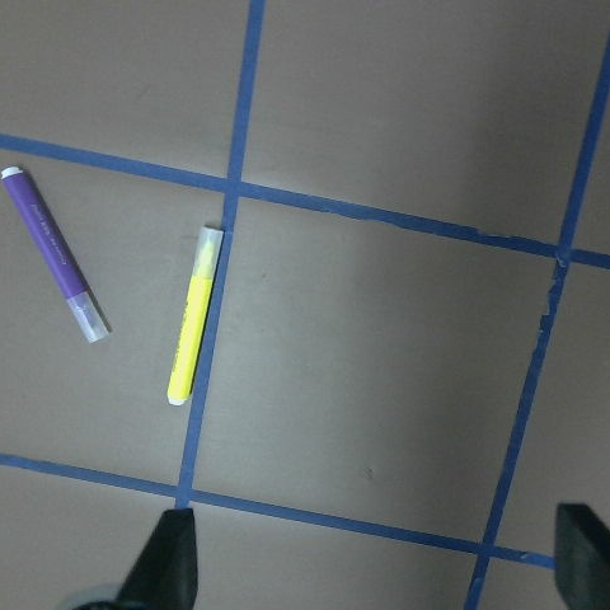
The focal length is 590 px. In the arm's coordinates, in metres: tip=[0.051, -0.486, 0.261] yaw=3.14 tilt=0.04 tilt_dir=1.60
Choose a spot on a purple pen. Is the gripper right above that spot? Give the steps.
Purple pen: pixel (33, 210)
Going straight down, the gripper lands at: (345, 327)
Offset right in the image ≈ -0.215 m
Offset up in the image ≈ 0.090 m
Image right, in the arm's axes = (cos(yaw), sin(yaw)) = (cos(3.14), sin(3.14)) = (-1.000, 0.002)
Image up, in the arm's axes = (-sin(yaw), cos(yaw)) = (-0.002, -1.000)
Move = offset right × image right + offset up × image up = -0.215 × (-1.000, 0.002) + 0.090 × (-0.002, -1.000) = (0.215, -0.090) m
New position = tip + move = (0.051, -0.486) + (0.215, -0.090) = (0.266, -0.576) m
Length of the move = √(0.215² + (-0.090)²) = 0.233 m
Lined up (within 0.02 m)? 0.233 ≥ 0.02, so no
